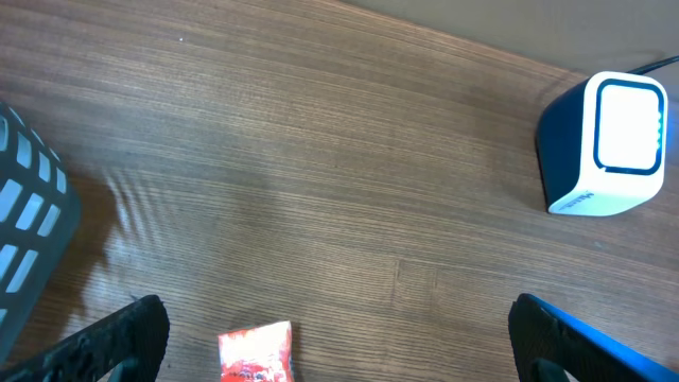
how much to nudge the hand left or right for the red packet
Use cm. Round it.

left 6 centimetres

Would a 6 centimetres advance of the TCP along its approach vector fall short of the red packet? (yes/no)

yes

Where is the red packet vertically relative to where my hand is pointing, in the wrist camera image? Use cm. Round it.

down 13 centimetres

